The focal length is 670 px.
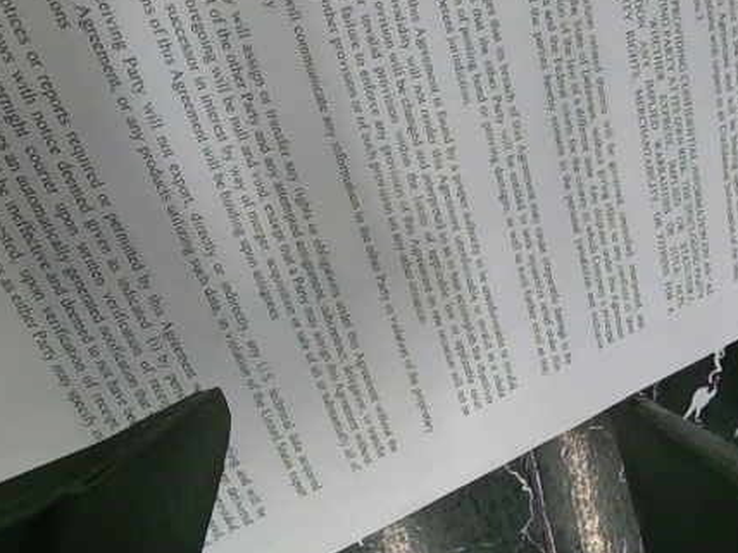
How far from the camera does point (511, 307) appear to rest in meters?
0.203

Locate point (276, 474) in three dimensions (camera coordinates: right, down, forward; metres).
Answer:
(-0.026, 0.057, 0.192)

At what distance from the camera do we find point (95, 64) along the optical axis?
0.154m

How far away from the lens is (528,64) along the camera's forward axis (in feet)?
0.609

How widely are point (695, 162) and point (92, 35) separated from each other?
176 mm

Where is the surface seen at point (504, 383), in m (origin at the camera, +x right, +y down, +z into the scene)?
(0.043, 0.034, 0.210)

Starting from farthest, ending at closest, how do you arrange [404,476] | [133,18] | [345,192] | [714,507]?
[404,476], [345,192], [133,18], [714,507]

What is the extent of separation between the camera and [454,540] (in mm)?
220

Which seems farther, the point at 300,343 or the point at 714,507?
the point at 300,343

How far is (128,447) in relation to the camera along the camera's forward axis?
10.8 centimetres

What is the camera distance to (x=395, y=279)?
0.189 m

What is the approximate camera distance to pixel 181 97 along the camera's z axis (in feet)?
0.527

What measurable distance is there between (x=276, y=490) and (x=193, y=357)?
1.87 inches

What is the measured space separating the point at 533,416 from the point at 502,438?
0.013 meters

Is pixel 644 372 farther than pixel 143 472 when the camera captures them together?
Yes

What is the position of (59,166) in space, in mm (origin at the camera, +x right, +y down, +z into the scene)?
(-68, -24, 157)

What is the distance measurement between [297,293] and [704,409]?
0.551 ft

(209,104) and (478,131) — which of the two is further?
(478,131)

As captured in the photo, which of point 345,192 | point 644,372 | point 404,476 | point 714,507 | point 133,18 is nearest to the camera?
point 714,507

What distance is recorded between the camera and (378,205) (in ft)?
0.596

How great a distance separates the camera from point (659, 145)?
20.6 cm

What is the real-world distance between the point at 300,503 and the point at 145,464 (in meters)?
0.098

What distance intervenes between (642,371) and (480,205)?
9.2 cm
